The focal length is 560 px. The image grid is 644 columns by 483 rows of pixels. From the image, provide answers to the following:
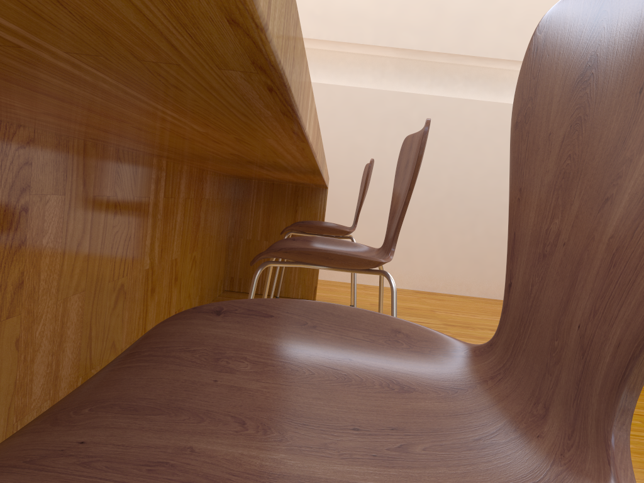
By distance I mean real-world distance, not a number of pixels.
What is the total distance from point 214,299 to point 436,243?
156 centimetres

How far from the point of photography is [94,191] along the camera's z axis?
113 centimetres

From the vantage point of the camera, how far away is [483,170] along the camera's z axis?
3439 millimetres

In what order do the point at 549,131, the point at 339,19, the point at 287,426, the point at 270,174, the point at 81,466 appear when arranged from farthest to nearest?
the point at 339,19 → the point at 270,174 → the point at 549,131 → the point at 287,426 → the point at 81,466

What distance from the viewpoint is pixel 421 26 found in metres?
3.39

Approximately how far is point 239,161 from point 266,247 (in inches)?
61.8

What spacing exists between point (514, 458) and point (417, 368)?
0.53 feet

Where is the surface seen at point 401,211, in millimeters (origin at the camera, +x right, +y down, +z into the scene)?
(169, -64, 1187)

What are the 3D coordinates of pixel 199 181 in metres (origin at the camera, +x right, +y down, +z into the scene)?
(-0.44, -0.21, 2.00)

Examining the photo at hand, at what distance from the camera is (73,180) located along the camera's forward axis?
1.04m

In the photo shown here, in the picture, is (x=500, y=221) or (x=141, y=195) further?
(x=500, y=221)

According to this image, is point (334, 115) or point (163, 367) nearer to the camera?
point (163, 367)

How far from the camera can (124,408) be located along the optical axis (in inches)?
12.8

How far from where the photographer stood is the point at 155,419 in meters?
0.31

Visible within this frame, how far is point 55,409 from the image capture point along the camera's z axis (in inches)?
13.2

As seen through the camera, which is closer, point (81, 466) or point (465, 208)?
point (81, 466)

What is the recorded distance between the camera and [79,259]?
3.60 ft

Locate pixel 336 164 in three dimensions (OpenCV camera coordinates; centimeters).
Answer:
(9, -48, 346)

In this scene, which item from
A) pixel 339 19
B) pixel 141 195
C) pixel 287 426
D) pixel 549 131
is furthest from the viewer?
pixel 339 19

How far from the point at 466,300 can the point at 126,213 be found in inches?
95.9

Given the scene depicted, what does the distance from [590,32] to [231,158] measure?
0.81 metres

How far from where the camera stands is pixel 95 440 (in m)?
0.28

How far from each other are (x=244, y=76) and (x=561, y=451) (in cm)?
26
